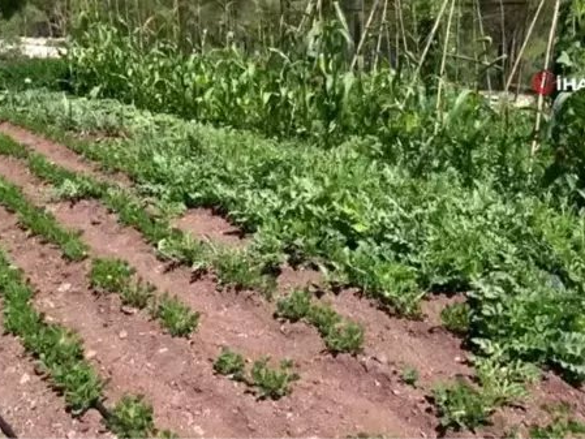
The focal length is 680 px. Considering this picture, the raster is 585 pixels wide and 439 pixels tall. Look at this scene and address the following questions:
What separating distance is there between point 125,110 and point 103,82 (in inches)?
51.5

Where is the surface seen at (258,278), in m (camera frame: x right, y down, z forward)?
(-0.17, 0.29, 3.34)

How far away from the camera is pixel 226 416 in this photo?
256 cm

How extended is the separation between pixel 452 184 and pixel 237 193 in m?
1.34

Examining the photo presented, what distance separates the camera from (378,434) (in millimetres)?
2452

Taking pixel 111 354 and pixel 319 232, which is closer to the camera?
pixel 111 354

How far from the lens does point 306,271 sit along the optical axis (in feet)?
11.3

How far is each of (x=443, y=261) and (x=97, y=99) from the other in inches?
232

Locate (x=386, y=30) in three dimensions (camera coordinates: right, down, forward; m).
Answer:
(0.97, -1.95, 6.97)

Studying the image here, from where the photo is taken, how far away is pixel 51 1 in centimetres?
1489

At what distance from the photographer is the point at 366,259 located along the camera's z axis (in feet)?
10.9

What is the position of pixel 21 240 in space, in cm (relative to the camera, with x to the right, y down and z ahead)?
(-162, 12, 402)

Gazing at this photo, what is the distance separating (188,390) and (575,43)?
124 inches

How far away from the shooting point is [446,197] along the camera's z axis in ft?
12.3

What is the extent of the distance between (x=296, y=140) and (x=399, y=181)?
1.84 m

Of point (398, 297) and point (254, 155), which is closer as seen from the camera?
point (398, 297)

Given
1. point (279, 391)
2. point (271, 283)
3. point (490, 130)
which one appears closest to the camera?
point (279, 391)

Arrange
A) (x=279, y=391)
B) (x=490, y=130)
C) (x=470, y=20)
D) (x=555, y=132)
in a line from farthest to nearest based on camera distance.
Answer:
(x=470, y=20) > (x=490, y=130) > (x=555, y=132) > (x=279, y=391)

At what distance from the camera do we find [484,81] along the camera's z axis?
8.48 metres

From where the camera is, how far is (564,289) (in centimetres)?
302

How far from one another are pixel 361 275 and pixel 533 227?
94 centimetres

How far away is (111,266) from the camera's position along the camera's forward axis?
347 centimetres

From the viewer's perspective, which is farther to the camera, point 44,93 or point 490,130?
point 44,93
